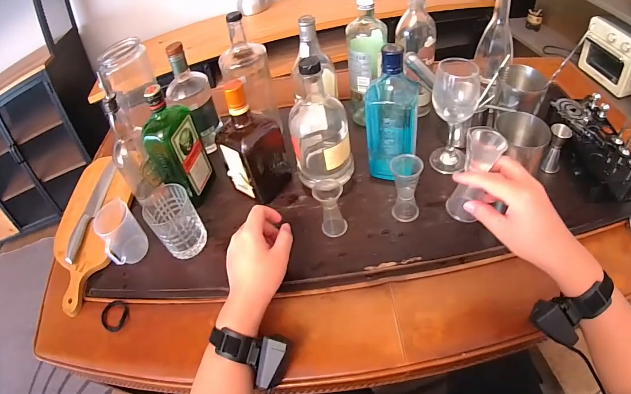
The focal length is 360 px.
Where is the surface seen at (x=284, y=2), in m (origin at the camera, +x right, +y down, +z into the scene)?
(-0.175, -0.836, 1.393)

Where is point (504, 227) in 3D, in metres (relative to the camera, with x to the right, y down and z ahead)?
(0.197, 0.036, 0.337)

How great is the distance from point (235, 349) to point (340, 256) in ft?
0.700

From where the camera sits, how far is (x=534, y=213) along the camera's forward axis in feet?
1.002

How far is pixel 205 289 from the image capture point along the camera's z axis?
533 mm

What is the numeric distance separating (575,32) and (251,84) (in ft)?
5.735

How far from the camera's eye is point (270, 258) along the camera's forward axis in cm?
43.4

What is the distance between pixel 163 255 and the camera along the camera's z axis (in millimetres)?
581

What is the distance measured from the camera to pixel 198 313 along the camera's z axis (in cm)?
48.0

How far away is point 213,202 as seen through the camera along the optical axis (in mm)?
623

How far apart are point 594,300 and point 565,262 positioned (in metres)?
0.058

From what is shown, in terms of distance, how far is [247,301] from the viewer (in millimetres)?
410

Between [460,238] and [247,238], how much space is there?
31.5 centimetres

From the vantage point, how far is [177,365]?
435 mm

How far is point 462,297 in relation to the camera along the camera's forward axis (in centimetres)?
43.3

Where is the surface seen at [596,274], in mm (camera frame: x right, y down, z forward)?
(288, 93, 282)

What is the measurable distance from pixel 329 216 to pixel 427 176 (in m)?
0.195
